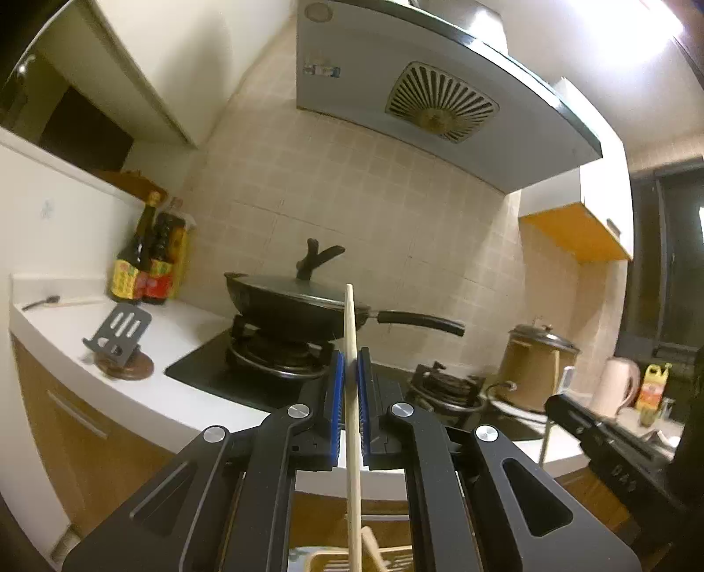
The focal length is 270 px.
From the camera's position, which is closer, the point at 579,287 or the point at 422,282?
the point at 422,282

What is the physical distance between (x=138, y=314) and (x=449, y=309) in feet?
2.941

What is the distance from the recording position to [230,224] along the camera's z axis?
2.568ft

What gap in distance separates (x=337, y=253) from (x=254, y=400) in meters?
0.277

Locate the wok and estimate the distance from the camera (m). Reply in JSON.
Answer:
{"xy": [290, 304], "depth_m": 0.429}

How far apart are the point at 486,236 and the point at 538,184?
1.145 feet

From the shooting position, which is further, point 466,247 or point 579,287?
point 579,287

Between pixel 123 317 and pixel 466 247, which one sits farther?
pixel 466 247

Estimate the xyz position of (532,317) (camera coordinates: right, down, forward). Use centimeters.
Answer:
(78.5, 11.3, 98.6)

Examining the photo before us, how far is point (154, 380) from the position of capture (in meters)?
0.270

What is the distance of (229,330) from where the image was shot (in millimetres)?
625

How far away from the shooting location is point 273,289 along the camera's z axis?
42.8 centimetres

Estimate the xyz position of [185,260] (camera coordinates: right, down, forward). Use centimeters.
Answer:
(-53.7, -10.2, 75.6)

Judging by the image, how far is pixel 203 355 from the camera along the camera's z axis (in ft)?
1.364

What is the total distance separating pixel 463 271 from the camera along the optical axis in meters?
0.919

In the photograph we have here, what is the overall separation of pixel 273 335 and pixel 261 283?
0.118m

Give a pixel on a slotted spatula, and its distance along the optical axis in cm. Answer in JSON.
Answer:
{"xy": [123, 329], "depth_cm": 25.1}

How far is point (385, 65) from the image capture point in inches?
21.36

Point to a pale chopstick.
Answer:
[353, 421]

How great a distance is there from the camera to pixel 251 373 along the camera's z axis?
426 mm
